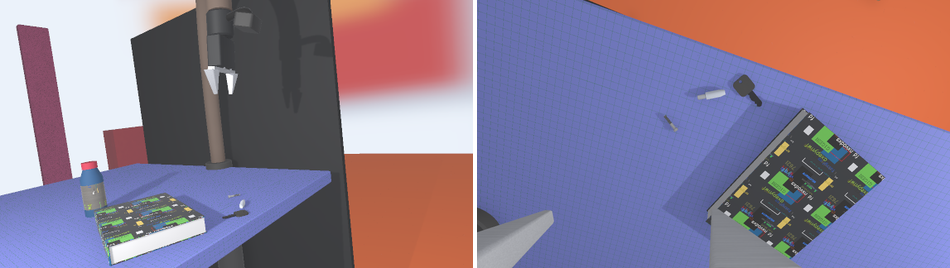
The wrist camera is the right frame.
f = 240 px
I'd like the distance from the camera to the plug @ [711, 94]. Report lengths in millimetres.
~302 mm
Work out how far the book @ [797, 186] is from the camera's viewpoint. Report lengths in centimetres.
~32.0 cm
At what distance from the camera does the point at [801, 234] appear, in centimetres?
~34.4 cm
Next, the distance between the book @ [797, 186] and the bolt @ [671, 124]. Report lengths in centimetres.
~18.6 cm
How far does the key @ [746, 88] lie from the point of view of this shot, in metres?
~0.305 m
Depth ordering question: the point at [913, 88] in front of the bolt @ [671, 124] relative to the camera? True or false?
false
